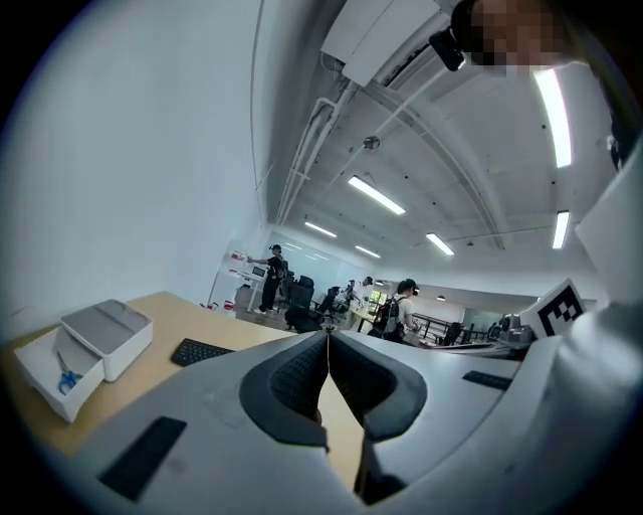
keyboard position in the image:
<202, 353>
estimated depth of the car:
No car in this image
nearest to cam (pixel <301, 225>|pixel <291, 183>):
Pixel <291, 183>
camera proximity pixel <320, 141> vs pixel <285, 145>:
Pixel <320, 141>
